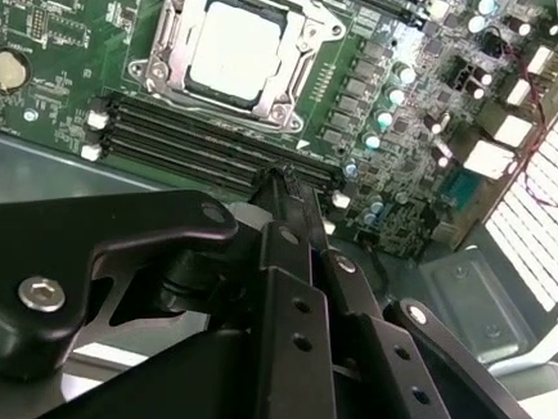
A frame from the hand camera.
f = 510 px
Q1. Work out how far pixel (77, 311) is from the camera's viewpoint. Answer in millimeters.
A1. 72 mm

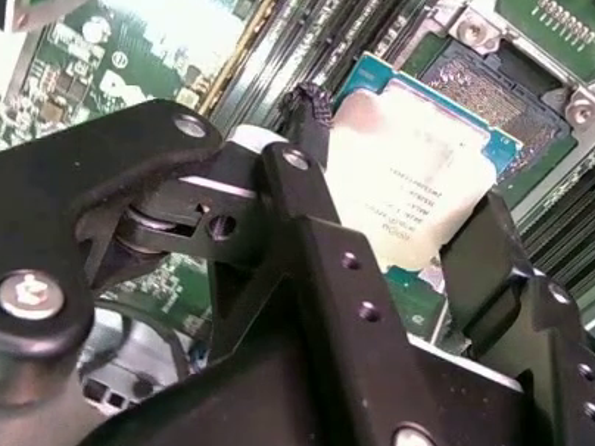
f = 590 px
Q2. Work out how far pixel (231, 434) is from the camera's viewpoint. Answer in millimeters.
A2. 61 mm

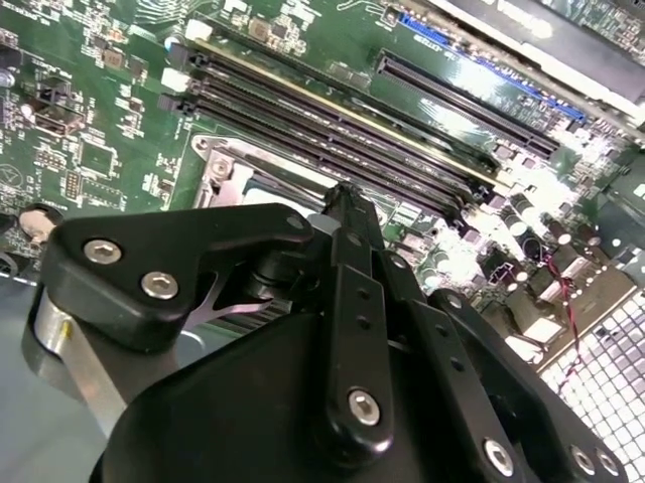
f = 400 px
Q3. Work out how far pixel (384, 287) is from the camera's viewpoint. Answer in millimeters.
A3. 113 mm

